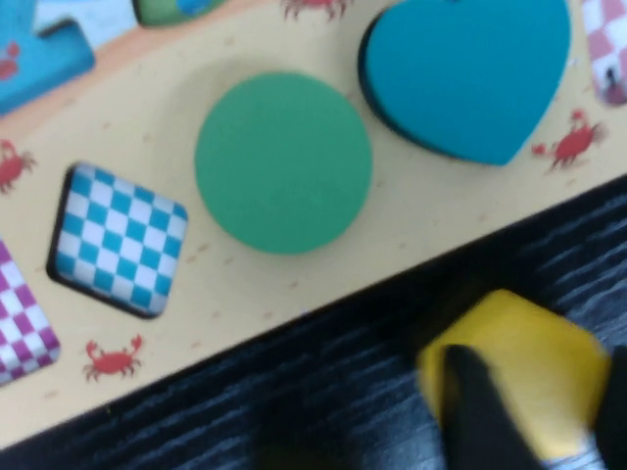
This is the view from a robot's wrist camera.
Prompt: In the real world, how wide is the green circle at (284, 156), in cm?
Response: 3.2 cm

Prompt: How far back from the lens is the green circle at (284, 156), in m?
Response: 0.110 m

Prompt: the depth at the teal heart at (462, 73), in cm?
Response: 10.9 cm

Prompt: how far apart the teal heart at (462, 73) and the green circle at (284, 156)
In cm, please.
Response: 3.6 cm

